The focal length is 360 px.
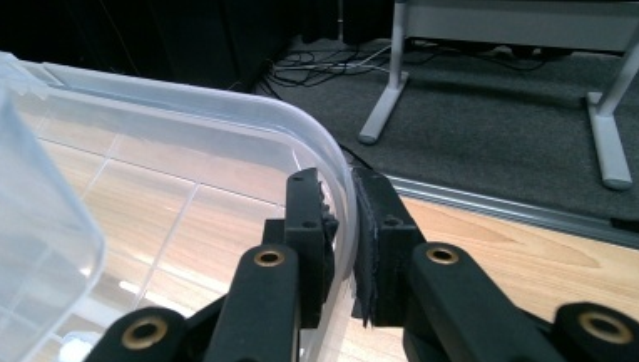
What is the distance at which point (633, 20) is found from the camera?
1158 millimetres

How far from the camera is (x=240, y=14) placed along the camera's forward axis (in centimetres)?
140.5

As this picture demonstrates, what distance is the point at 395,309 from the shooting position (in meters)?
0.08

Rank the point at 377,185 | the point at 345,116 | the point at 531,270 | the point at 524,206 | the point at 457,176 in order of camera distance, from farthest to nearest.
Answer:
the point at 345,116, the point at 457,176, the point at 524,206, the point at 531,270, the point at 377,185

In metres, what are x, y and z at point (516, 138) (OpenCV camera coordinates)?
(0.702, -0.153, 1.321)

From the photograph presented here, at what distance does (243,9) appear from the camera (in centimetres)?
142.4

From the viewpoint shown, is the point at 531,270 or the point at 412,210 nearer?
the point at 531,270

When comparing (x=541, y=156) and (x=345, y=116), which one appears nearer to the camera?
(x=541, y=156)

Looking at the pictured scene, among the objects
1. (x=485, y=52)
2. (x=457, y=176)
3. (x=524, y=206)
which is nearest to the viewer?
(x=524, y=206)

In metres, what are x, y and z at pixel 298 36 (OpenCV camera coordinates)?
(-0.118, -0.809, 2.007)

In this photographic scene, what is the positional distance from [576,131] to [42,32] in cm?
187.9

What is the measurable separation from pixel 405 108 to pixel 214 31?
2.649 feet

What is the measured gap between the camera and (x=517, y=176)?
1190mm

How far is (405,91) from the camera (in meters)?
1.58

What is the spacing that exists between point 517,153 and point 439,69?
611 millimetres

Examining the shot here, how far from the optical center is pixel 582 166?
3.936 feet

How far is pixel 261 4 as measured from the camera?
5.103 feet

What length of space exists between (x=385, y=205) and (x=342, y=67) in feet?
5.82

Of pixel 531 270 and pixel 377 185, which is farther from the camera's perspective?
pixel 531 270

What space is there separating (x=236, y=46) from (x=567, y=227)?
4.234 ft

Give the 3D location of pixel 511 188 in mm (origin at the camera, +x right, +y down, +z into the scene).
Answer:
(599, 23, 1159)

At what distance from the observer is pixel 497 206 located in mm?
1110

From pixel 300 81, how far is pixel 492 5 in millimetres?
832
